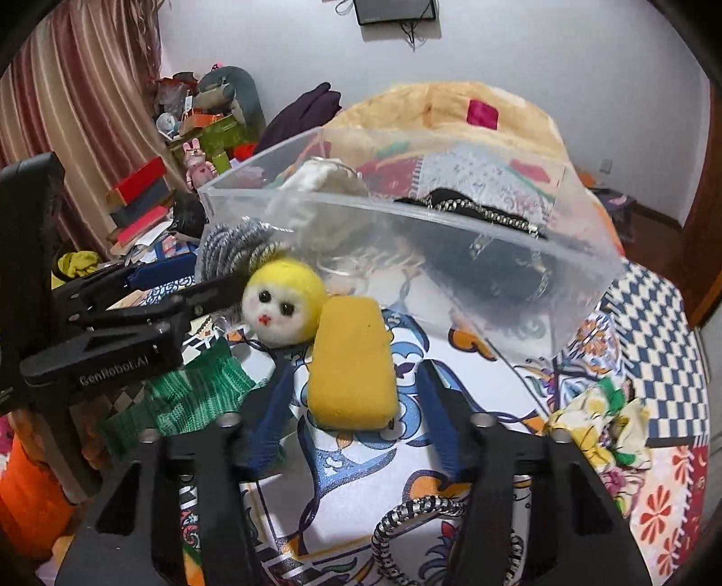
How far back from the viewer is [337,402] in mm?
101

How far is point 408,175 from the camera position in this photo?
0.27 m

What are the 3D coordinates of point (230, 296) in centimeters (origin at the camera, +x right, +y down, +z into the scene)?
(-6.8, -0.2, 14.4)

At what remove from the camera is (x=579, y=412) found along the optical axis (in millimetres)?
90

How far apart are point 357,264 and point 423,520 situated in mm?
133

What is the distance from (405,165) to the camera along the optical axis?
0.858 feet

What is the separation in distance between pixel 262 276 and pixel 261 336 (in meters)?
0.03

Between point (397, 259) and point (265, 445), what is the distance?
0.10 metres

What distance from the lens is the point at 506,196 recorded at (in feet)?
0.87

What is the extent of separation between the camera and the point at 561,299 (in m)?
0.10

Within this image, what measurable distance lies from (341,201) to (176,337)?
0.310ft

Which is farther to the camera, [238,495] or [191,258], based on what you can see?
[191,258]

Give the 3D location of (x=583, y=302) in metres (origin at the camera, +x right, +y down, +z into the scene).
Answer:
(0.107, 0.002, 0.097)

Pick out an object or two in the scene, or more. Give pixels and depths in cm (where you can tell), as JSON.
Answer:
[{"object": "yellow sponge", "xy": [352, 365], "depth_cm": 11.1}, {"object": "clear plastic bin", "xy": [451, 270]}, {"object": "floral scrunchie", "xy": [600, 424]}, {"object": "green knit cloth", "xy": [189, 397], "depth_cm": 11.3}]

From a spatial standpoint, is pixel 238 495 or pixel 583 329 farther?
pixel 583 329

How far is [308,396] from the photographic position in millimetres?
105

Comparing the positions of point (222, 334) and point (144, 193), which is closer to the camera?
point (222, 334)

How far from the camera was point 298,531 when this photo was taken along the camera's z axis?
88 mm
